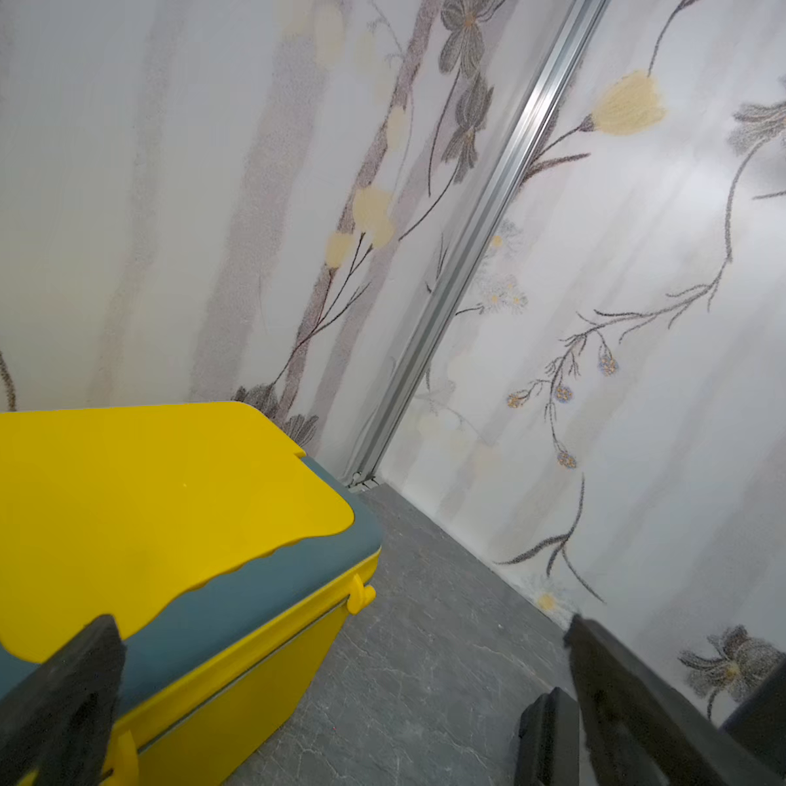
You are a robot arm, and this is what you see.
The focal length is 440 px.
[request] Where is the yellow box at pixel <14, 525> left-right relative to the gripper fingers, and how far? Say it as you would aloud.
[reply] eleven centimetres to the left
[request] Determine if the end effector, advanced 2.6 centimetres along its pointing direction, would still be short of the yellow box at pixel <14, 525>. (Y/N)
[reply] Y
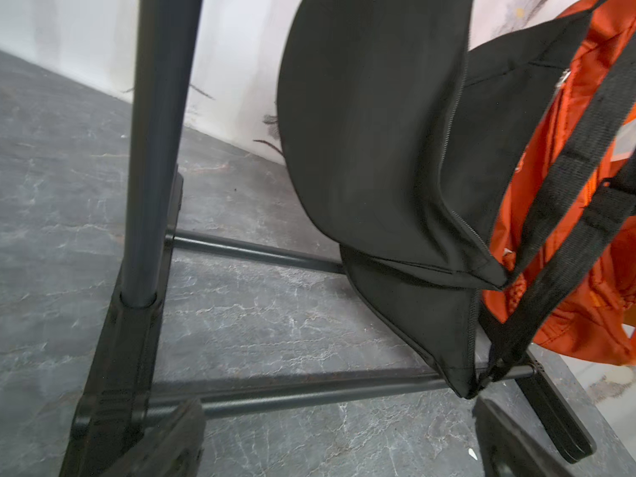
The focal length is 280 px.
[request] Where is the dark fabric at pixel <618, 197> left-right relative to the gripper fingers, and how far? Say it as you would aloud.
[reply] twenty-three centimetres to the right
[request] Determine if the end effector, advanced 20 centimetres along its pointing direction, would still be short of the dark fabric at pixel <618, 197>. (Y/N)
[reply] N
